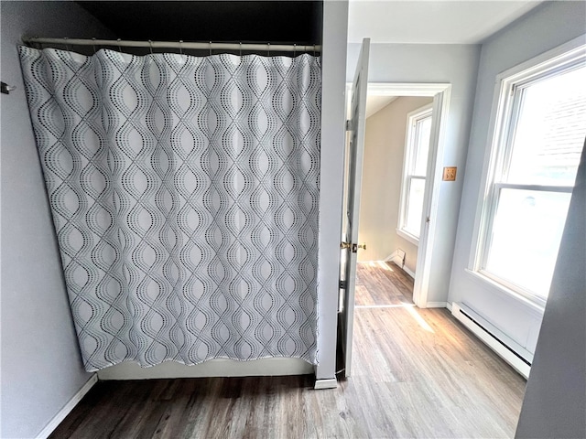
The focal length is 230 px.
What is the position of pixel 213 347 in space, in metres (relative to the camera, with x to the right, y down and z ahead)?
(-0.49, 0.79, 1.39)

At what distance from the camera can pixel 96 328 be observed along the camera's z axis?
1308 mm

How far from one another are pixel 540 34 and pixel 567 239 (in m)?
1.68

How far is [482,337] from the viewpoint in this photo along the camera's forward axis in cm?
182

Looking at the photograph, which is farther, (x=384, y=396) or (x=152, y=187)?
(x=384, y=396)

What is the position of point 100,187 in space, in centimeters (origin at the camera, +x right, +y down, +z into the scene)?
(-99, -16, 116)

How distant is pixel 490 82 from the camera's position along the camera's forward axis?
1811mm

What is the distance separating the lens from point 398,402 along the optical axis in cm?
134

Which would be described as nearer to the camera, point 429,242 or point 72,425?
point 72,425

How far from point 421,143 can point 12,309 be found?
3812 millimetres

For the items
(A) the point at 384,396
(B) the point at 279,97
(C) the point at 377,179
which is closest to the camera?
(B) the point at 279,97

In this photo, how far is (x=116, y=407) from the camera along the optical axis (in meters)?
1.32

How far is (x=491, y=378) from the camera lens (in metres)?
1.51

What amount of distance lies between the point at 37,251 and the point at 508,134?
3082 mm

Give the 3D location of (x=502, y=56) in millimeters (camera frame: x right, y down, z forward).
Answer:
(1584, -1237, 1709)

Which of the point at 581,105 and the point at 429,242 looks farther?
the point at 429,242

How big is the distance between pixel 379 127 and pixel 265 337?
3.76 meters

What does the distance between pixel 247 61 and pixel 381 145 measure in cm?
327

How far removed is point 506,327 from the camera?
1.66 meters

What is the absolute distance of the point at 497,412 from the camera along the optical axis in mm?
1288

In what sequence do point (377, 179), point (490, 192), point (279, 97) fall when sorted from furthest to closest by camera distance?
1. point (377, 179)
2. point (490, 192)
3. point (279, 97)

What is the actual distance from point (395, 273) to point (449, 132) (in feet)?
6.22

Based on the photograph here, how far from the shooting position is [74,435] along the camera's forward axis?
46.4 inches
